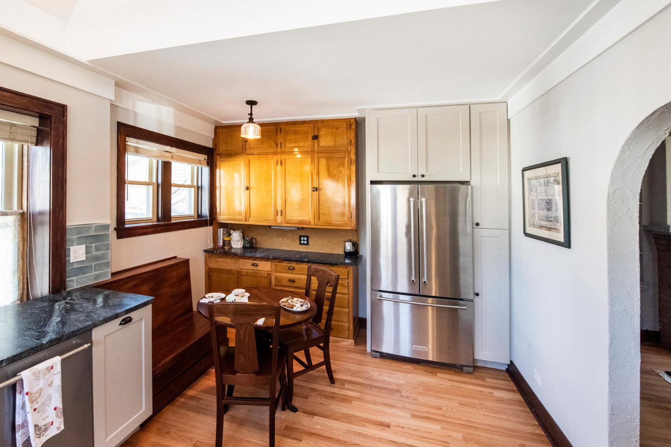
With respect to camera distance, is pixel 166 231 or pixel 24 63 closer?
pixel 24 63

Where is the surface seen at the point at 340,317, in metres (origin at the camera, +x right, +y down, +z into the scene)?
(0.06, 1.10, 3.12)

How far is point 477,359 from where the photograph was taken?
264 cm

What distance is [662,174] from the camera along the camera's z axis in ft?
9.31

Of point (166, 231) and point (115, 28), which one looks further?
point (166, 231)

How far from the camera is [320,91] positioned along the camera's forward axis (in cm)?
246

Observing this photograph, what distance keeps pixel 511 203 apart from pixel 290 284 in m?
2.50

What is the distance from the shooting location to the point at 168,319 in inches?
105

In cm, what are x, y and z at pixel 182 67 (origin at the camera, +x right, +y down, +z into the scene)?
(-116, -118, 202)

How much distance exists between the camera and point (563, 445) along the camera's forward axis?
1692 mm

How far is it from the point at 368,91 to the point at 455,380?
278cm

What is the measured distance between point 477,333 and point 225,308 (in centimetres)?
235

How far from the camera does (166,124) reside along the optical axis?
2922mm

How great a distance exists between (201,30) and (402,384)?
3107 mm

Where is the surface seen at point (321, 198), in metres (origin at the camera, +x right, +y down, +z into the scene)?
(-0.16, -0.30, 3.22)

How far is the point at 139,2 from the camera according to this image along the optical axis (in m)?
1.81

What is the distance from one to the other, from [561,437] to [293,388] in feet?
6.27

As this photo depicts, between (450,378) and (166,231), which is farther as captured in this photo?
(166,231)

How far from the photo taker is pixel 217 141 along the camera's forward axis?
3613 mm

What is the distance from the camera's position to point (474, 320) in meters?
2.60

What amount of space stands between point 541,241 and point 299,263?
7.72ft
